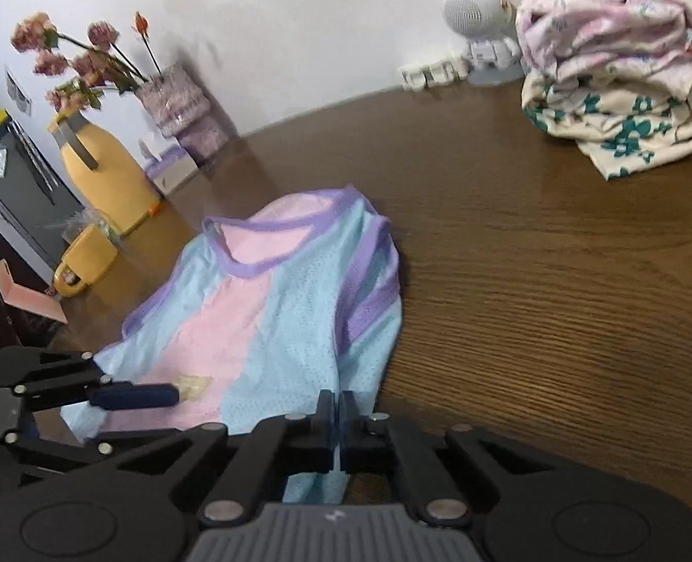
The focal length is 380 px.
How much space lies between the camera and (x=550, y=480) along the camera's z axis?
59mm

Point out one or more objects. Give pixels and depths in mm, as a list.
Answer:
- yellow jug (103, 176): 668 mm
- shirt (277, 309): 253 mm
- yellow mug (82, 263): 604 mm

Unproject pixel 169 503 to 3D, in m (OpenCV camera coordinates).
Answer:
(-0.031, 0.039, 0.054)

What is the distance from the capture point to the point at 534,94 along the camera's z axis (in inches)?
8.88

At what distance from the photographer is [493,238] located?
216 mm

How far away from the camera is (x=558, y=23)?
16.7 centimetres

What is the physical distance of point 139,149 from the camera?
2.640 ft

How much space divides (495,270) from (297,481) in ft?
0.481

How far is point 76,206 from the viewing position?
2501 millimetres

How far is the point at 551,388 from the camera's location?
13.7 centimetres

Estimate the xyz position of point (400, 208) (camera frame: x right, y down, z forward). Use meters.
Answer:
(0.042, -0.056, 0.286)

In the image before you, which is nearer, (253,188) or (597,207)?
(597,207)

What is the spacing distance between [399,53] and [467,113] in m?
0.227

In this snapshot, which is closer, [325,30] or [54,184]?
[325,30]

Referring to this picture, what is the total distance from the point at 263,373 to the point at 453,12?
16.83 inches

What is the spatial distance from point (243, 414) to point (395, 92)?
0.509 metres

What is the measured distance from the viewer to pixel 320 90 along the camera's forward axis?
640 mm

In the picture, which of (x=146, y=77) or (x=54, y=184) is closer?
(x=146, y=77)
